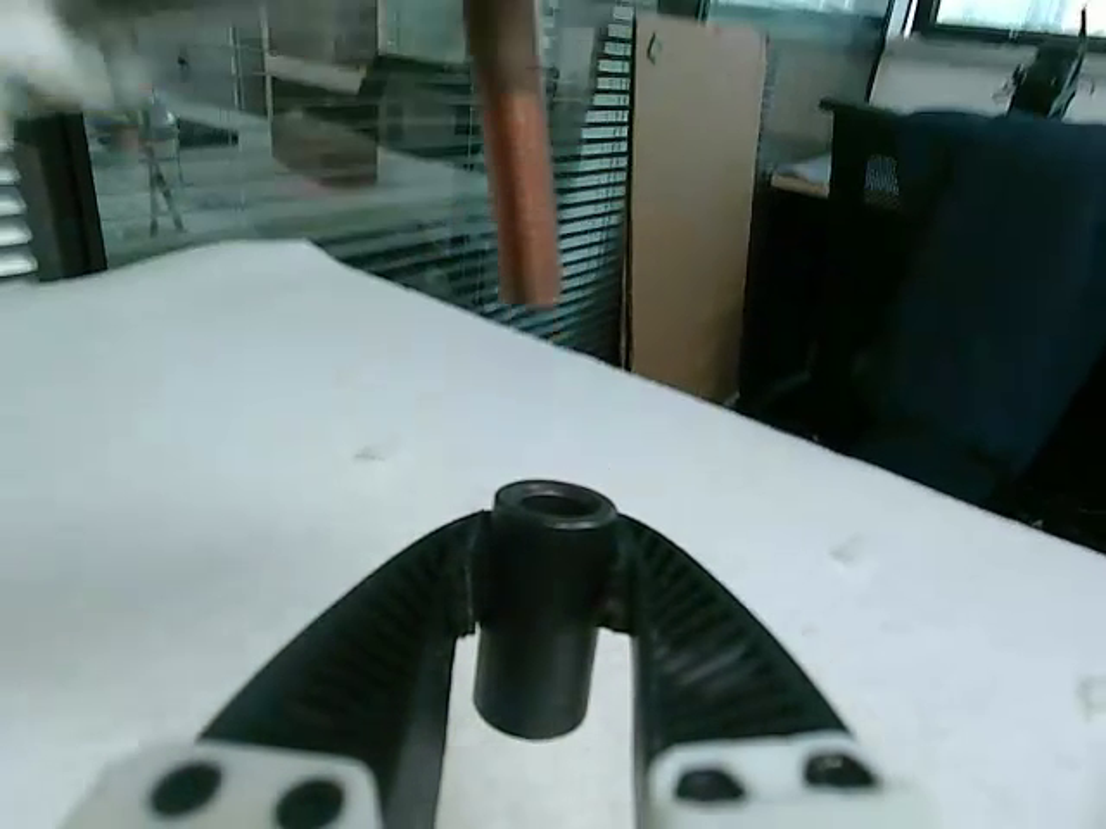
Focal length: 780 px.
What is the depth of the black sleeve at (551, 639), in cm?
12.7
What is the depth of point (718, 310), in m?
1.546
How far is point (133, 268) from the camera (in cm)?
64.4
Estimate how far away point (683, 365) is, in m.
1.512
